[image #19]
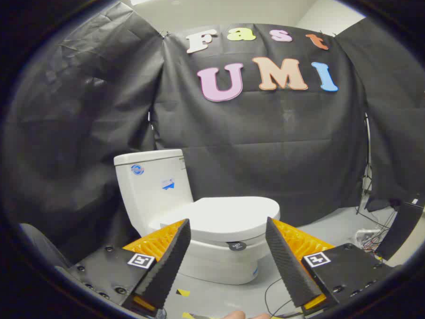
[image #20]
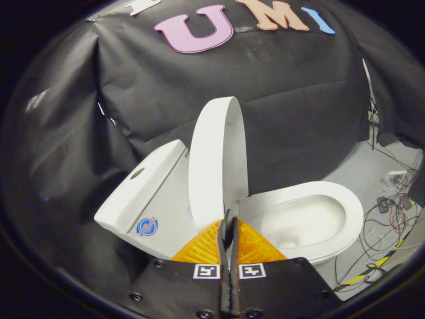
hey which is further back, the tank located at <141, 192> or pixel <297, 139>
pixel <297, 139>
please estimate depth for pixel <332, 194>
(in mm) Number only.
331
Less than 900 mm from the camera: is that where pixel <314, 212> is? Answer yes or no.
yes
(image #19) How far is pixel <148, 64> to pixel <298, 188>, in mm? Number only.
1404
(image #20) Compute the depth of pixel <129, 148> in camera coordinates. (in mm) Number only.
560
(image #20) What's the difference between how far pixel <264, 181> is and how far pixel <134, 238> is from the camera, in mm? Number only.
556
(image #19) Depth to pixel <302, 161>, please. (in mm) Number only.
788
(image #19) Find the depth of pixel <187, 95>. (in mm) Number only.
921
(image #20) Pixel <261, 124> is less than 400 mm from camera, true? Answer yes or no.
no
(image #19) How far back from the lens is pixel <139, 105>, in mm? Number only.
836
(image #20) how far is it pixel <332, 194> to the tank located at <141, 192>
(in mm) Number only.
482
